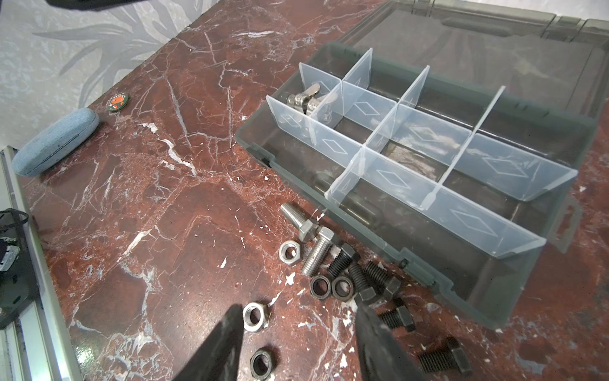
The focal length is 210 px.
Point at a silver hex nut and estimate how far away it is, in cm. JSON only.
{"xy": [255, 316], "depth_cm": 22.2}
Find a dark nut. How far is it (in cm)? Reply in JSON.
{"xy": [261, 363], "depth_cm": 20.1}
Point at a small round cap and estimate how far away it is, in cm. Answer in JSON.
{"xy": [117, 102], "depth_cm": 45.0}
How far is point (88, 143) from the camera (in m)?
0.420
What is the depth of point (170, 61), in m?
0.492
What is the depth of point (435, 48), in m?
0.328
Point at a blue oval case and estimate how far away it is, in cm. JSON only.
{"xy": [55, 145], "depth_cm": 39.2}
